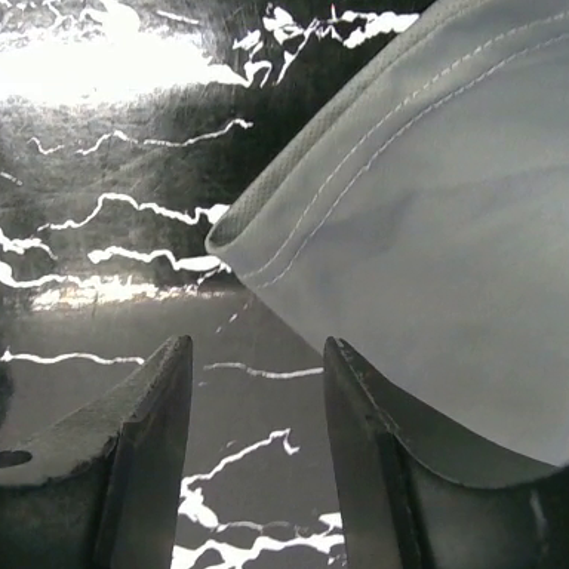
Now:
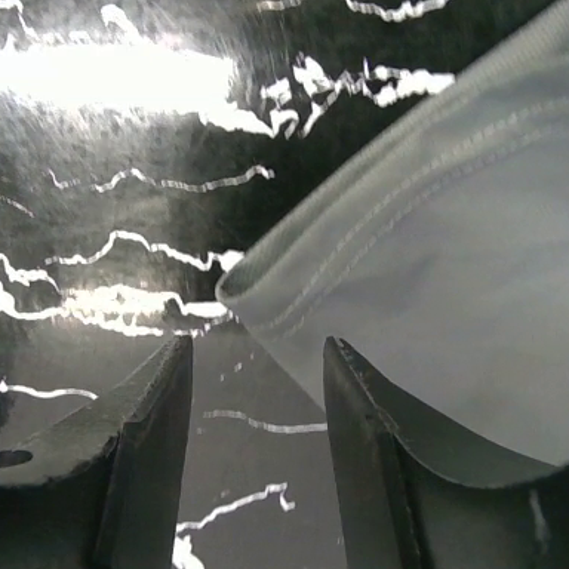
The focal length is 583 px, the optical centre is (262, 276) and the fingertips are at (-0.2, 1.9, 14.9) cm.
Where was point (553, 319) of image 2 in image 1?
[531, 245]
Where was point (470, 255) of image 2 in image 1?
[447, 189]
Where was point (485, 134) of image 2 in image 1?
[452, 66]
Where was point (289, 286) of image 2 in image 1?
[276, 232]
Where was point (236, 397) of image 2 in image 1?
[233, 348]
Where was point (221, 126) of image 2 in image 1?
[197, 81]
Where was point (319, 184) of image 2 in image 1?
[298, 130]
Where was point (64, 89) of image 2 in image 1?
[41, 56]
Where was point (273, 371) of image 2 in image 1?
[268, 319]
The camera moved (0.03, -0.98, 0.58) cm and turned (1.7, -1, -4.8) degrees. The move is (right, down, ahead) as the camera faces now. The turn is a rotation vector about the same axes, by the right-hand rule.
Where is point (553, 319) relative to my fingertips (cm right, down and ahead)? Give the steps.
In image 1: (531, 245)
Lens distortion: small
Corrected for the turn = (531, 245) rotated by (-1.7, 1, 4.8) degrees = (544, 285)
Disparity in y = 285 - 319 = -34 px
Pixels from centre = 285 - 276 = 9 px
Depth = (focal length * move down - pixels from centre * move ahead) / disparity = (583 * (-0.98) - 9 * 0.58) / (-34) = (-571.34 - 5.22) / (-34) = -576.56 / (-34) = 17.0 cm
Right of the camera = (x - centre x) * depth / focal length = (553 - 262) * 17.0 / 583 = 8.5 cm
Down from the camera = (y - centre y) * depth / focal length = (319 - 276) * 17.0 / 583 = 1.3 cm
From the fingertips = (right, down, depth) - fingertips = (8.5, 1.3, 17.0) - (-0.2, 1.9, 14.9) = (8.7, -0.6, 2.1) cm
Between the fingers? no
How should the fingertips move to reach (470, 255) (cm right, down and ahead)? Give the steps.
In image 1: (447, 189)
Lens distortion: small
Corrected for the turn = (447, 189) rotated by (-1.7, 1, 4.8) degrees = (464, 222)
Disparity in y = 222 - 255 = -33 px
Pixels from centre = 222 - 276 = -54 px
Depth = (focal length * move down - pixels from centre * move ahead) / disparity = (583 * (-0.98) - (-54) * 0.58) / (-33) = (-571.34 - (-31.32)) / (-33) = -540.02 / (-33) = 16.4 cm
Right of the camera = (x - centre x) * depth / focal length = (470 - 262) * 16.4 / 583 = 5.9 cm
Down from the camera = (y - centre y) * depth / focal length = (255 - 276) * 16.4 / 583 = -0.6 cm
From the fingertips = (right, down, depth) - fingertips = (5.9, -0.6, 16.4) - (-0.2, 1.9, 14.9) = (6.1, -2.5, 1.5) cm
Between the fingers? no
